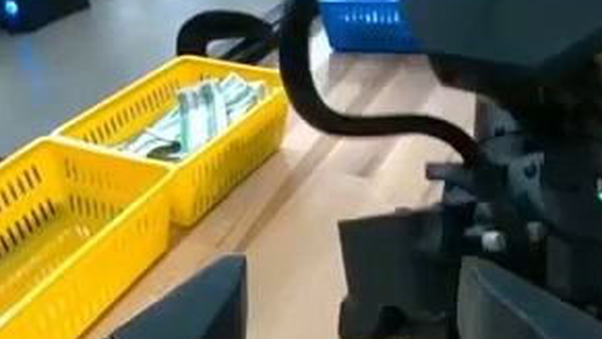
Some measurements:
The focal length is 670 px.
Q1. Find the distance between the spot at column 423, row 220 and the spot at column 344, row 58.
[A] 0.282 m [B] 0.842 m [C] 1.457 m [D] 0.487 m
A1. [D] 0.487 m

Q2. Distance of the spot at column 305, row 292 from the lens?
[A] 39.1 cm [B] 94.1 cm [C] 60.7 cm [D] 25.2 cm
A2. [A] 39.1 cm

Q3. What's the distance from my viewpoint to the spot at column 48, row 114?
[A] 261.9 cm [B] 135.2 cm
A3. [A] 261.9 cm

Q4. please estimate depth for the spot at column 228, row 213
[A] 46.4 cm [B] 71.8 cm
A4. [A] 46.4 cm

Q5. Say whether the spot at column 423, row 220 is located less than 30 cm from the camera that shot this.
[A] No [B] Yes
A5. [B] Yes

